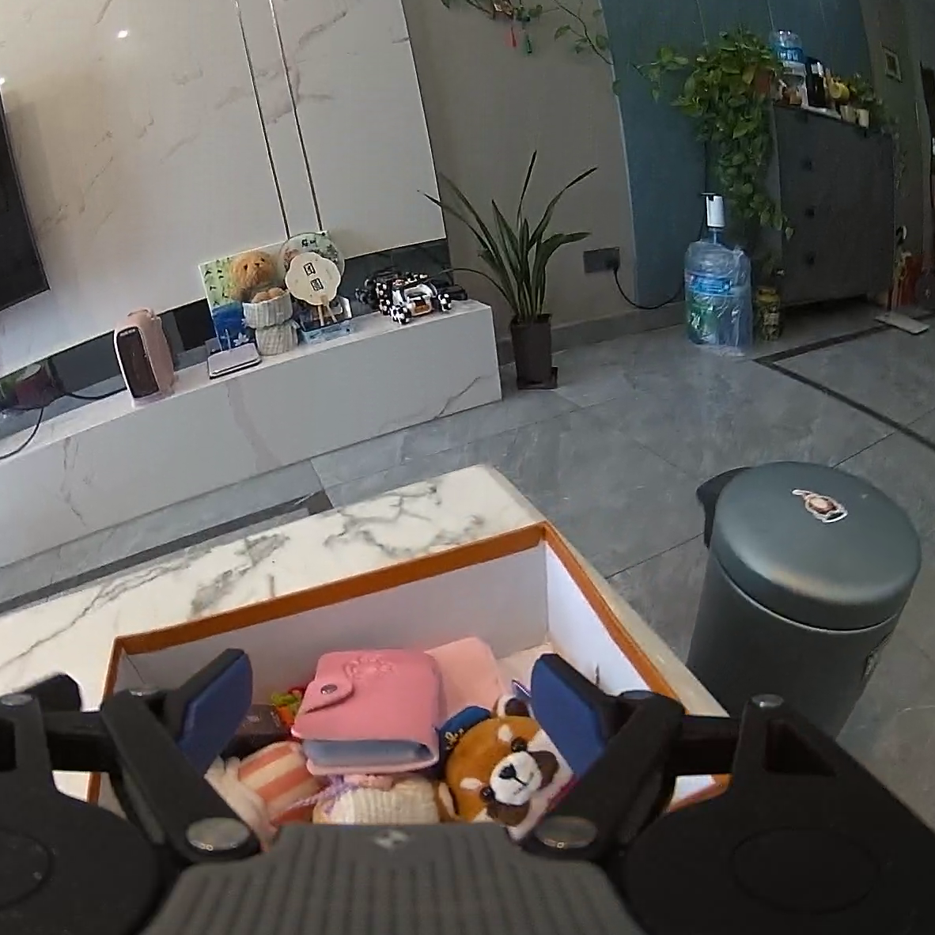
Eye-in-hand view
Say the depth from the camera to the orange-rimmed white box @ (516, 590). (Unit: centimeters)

39.7 centimeters

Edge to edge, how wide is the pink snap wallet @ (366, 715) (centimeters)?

7.9 centimeters

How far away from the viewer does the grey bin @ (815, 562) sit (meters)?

0.445 meters

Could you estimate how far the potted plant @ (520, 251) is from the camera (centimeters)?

160.6 centimeters

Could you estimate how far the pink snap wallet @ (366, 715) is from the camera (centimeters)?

30.5 centimeters

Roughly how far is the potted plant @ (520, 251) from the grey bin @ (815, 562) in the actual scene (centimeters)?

143.2 centimeters

